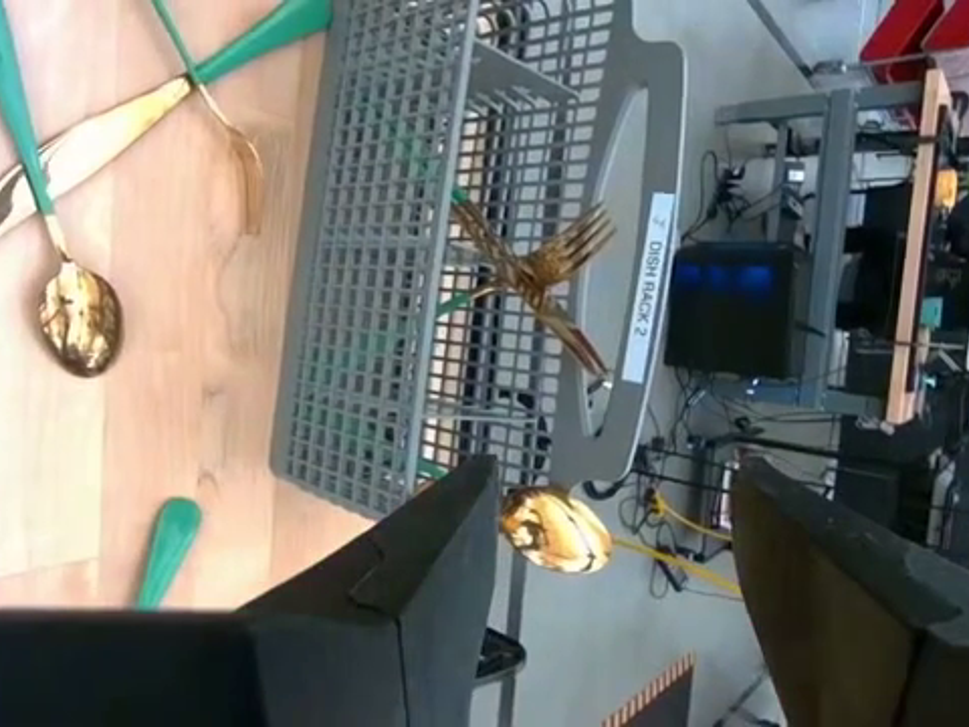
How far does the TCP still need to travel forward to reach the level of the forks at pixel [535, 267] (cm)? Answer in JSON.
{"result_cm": 28.0}

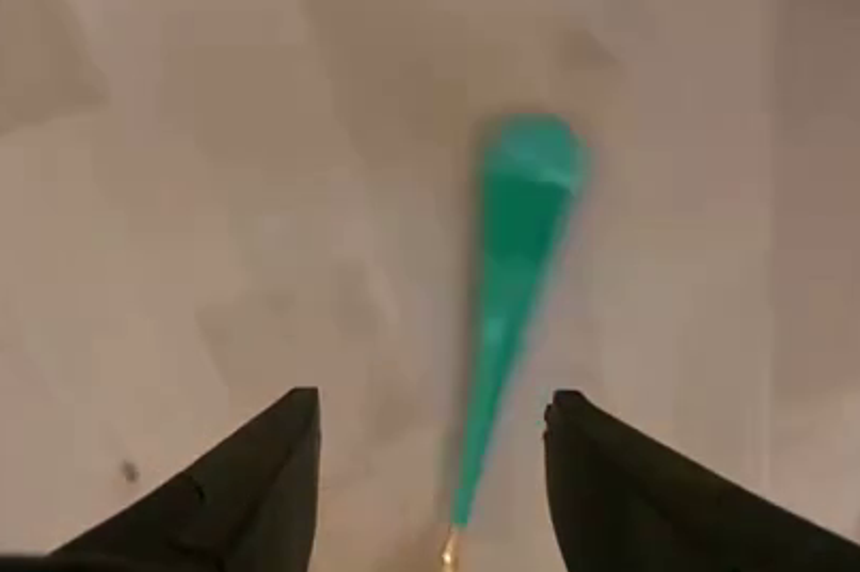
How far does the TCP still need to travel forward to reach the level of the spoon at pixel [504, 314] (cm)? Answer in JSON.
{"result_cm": 5.6}

